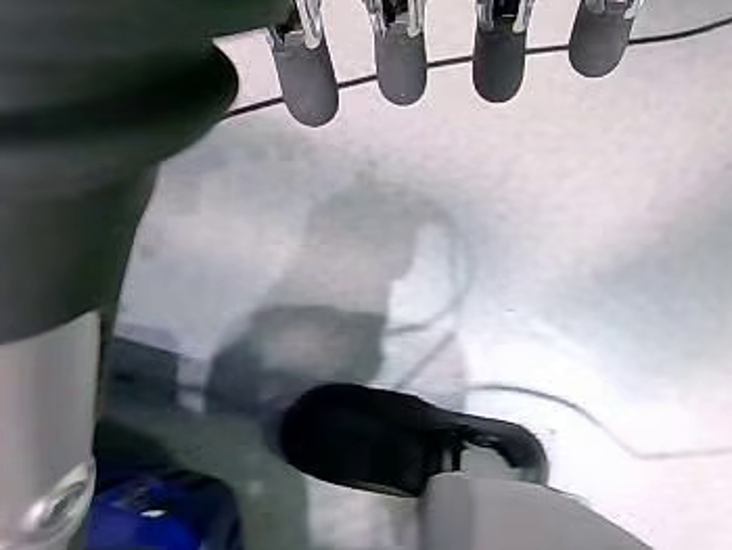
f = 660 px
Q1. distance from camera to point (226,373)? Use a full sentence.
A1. Seen from the camera, point (226,373) lies at a depth of 55.1 cm.

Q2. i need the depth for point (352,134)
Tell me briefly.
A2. Along the camera's viewing axis, point (352,134) is 54.6 cm out.

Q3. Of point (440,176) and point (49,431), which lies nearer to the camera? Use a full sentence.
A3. Of the two, point (440,176) and point (49,431), the one nearest the camera is point (49,431).

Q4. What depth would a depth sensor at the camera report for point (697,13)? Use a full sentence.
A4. From the look of it, point (697,13) is 54.1 cm from the camera.

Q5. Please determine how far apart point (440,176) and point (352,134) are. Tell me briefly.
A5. The distance separating point (440,176) and point (352,134) is roughly 8.0 cm.

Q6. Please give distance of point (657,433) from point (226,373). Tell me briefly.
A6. Point (657,433) and point (226,373) sit about 35.2 cm from each other.

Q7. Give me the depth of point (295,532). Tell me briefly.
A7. In camera coordinates, point (295,532) has a depth of 55.1 cm.

